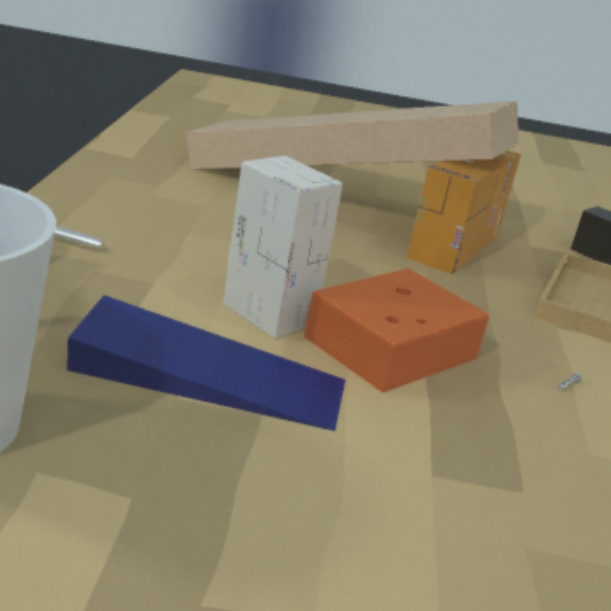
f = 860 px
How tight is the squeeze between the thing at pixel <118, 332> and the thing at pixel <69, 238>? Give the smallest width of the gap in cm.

~8 cm

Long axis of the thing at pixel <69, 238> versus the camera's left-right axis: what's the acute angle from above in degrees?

~16 degrees

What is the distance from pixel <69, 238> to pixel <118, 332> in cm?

~13 cm

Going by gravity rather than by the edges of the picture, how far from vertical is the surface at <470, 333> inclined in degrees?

~0 degrees

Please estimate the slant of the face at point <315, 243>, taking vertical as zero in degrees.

~0 degrees

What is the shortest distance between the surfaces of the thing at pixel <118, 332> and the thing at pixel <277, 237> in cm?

~2 cm

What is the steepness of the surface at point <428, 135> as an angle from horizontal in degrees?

~90 degrees

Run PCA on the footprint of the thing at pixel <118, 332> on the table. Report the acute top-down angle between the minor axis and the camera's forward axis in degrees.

~8 degrees

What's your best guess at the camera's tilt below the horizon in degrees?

~27 degrees

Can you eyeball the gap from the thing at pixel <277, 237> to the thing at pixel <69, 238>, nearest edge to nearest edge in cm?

~9 cm

